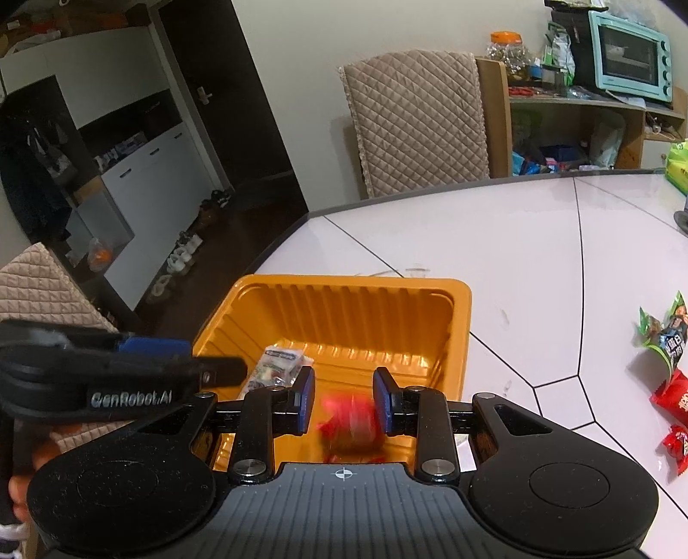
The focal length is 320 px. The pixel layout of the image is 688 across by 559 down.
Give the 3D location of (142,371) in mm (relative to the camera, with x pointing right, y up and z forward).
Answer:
(-76, -28, 102)

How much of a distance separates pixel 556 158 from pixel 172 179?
8.343 feet

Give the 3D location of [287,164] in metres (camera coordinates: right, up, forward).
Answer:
(-0.520, 1.200, 2.711)

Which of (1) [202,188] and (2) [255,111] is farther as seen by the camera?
(1) [202,188]

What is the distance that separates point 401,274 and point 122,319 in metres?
1.997

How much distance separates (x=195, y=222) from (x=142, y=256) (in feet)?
2.187

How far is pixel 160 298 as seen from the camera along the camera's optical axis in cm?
185.6

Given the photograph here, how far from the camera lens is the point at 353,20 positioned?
2.720 ft

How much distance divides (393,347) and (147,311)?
2.048m

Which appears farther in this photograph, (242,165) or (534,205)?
(242,165)

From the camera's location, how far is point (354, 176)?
4.284ft

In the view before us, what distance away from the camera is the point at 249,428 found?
72 mm

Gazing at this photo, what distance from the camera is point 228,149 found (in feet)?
8.774

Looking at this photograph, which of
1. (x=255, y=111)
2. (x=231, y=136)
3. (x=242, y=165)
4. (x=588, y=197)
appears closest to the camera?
(x=588, y=197)

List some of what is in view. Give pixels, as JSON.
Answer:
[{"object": "blurry red snack", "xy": [351, 424]}]

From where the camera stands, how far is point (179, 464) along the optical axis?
5.3cm

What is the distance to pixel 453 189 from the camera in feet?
1.528

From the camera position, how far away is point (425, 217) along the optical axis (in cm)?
42.6
